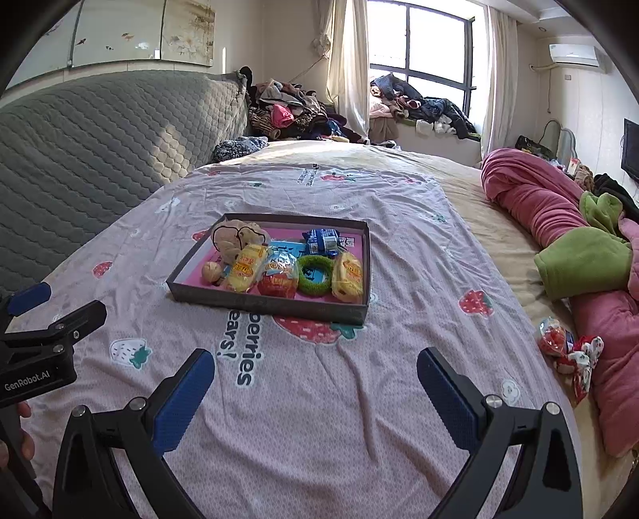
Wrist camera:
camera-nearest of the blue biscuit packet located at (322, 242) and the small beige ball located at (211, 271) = small beige ball
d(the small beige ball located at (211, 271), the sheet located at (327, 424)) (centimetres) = 27.6
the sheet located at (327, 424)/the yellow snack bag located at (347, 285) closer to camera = sheet
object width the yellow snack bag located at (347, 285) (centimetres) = 4.2
